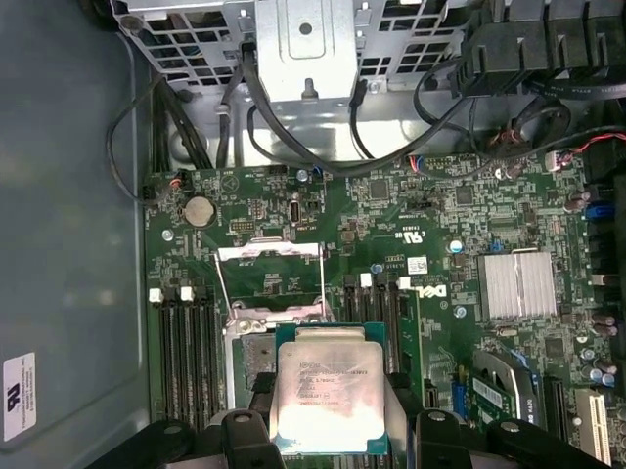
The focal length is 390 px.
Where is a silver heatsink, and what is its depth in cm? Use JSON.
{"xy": [517, 283], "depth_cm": 24.8}
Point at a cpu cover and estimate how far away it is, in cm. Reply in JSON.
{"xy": [290, 250], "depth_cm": 25.8}
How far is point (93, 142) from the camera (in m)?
0.214
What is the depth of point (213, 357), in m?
0.256
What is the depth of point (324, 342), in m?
0.161
